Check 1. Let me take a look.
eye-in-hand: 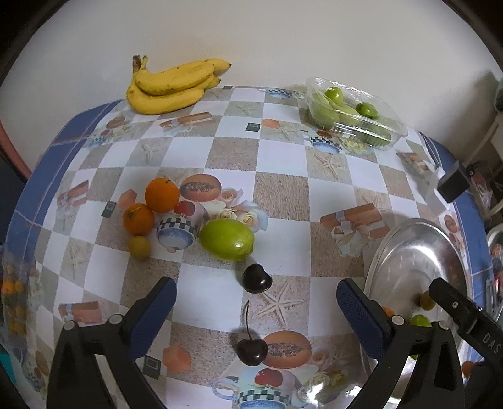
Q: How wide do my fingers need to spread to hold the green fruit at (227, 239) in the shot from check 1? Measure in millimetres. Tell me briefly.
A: About 48 mm, judging by the image.
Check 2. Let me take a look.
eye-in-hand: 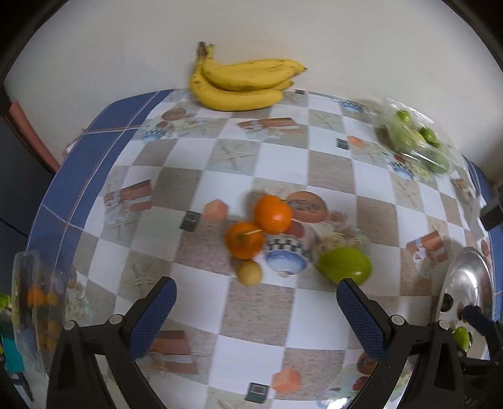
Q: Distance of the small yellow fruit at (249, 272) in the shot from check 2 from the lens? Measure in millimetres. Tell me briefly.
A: Looks like 172 mm.
